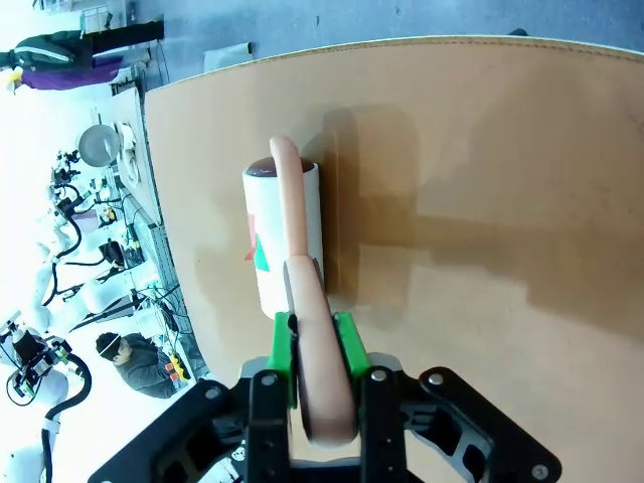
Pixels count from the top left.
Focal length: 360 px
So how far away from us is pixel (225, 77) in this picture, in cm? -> Close to 28.7 centimeters.
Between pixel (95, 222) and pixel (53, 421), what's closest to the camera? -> Pixel (53, 421), I think.
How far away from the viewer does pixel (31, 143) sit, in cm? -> The depth is 341.7 centimeters.
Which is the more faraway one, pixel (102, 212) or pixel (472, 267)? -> It's pixel (102, 212).
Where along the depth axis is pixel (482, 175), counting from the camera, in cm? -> It's roughly 14.0 centimeters from the lens.
